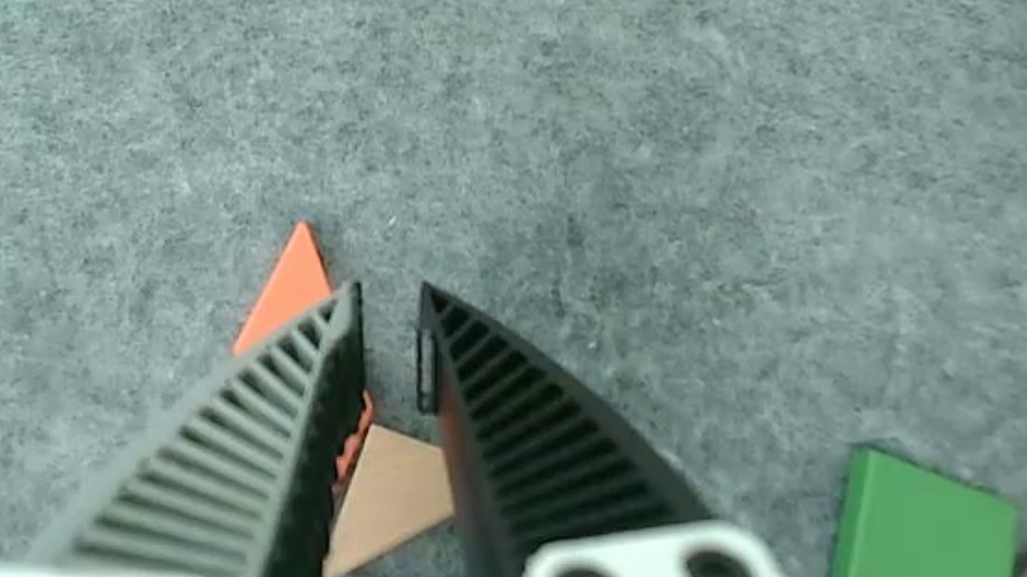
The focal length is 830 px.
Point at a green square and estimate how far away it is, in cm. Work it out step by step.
Pixel: (920, 552)
Opposite edges: (834, 533), (1013, 564)
Apparent span = sqrt((1013 - 834)^2 + (564 - 533)^2) = 182 px
True span ≈ 3.8 cm
Distance from the camera = focal length * true span / apparent span = 830 * 3.8 / 182 = 17.3 cm
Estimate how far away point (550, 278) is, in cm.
20.7
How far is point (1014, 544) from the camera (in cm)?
18.6
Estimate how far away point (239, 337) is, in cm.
18.8
